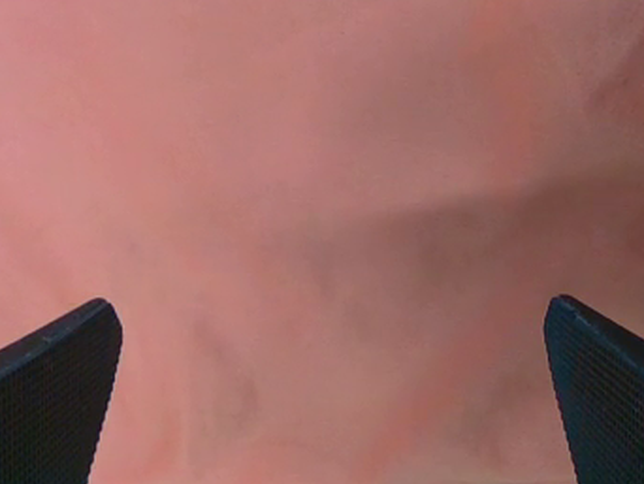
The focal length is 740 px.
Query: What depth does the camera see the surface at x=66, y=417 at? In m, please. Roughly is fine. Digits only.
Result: 0.13
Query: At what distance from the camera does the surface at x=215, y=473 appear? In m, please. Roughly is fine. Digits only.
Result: 0.26
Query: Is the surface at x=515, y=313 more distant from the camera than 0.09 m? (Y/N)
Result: Y
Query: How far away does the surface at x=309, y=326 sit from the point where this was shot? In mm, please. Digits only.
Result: 221
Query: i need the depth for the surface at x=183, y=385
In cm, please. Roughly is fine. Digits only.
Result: 25
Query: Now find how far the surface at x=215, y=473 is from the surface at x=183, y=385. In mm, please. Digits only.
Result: 34
